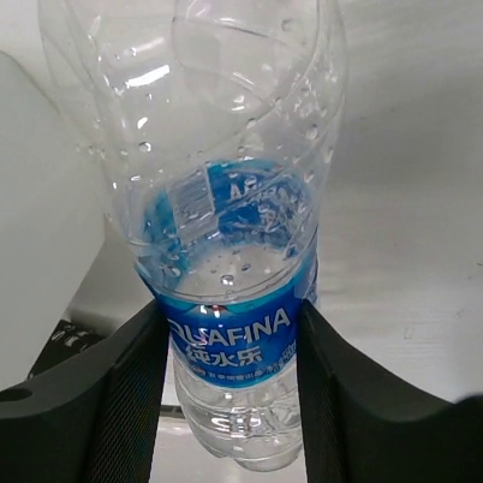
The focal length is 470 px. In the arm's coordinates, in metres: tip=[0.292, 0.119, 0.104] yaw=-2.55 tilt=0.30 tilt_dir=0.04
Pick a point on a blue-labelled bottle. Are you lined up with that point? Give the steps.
Blue-labelled bottle: pixel (198, 70)
Going straight down, the gripper lands at: (233, 307)
Offset right in the picture ≈ -0.040 m
Offset up in the picture ≈ 0.040 m
Picture right, in the arm's axes = (cos(yaw), sin(yaw)) = (cos(-2.55), sin(-2.55)) = (-0.830, -0.558)
Picture up, in the arm's axes = (-sin(yaw), cos(yaw)) = (0.558, -0.830)
Move = offset right · picture right + offset up · picture up = -0.040 · (-0.830, -0.558) + 0.040 · (0.558, -0.830) = (0.056, -0.011) m
New position = tip + move = (0.292, 0.119) + (0.056, -0.011) = (0.348, 0.108) m
Distance to move = √(0.056² + (-0.011)²) = 0.057 m
Lined up (within 0.02 m)? 0.057 ≥ 0.02, so no
